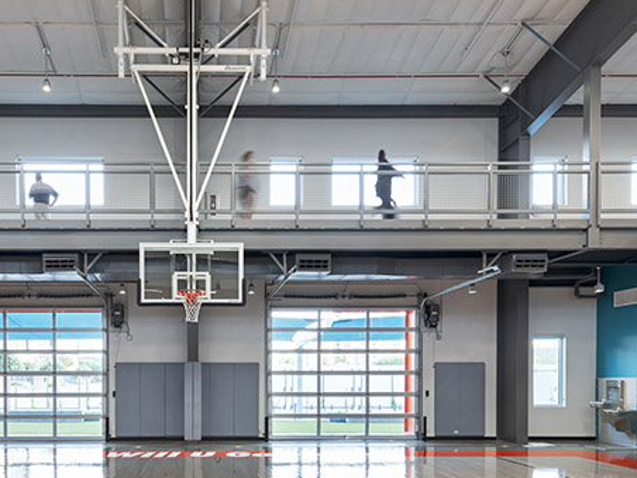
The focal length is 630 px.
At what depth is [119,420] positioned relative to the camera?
14314 millimetres

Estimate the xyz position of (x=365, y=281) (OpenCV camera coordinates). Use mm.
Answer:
(1053, 1069, 16003)

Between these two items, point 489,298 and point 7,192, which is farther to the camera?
point 489,298

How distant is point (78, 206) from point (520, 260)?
8.42 m

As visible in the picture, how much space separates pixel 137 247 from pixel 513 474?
739 cm

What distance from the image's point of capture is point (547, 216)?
13260 mm

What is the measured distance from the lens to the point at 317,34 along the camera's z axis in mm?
12541

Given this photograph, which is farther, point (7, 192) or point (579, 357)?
point (579, 357)

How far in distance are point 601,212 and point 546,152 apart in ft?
12.7

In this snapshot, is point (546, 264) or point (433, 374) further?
point (433, 374)

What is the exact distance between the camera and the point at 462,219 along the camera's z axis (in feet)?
43.4

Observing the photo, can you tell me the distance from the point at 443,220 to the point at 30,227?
759cm

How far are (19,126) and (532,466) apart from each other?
12.9 metres

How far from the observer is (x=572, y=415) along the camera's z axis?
53.7 ft

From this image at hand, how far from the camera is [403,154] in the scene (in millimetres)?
15857

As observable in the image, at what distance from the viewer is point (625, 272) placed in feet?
51.6

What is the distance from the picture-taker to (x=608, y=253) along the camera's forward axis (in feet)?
48.2

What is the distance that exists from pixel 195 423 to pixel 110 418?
6.83ft

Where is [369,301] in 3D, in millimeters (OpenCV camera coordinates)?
(1158, 1554, 16001)

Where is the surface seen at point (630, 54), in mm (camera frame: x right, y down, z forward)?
(5999, -3608, 14303)

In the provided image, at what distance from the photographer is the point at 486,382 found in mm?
16227
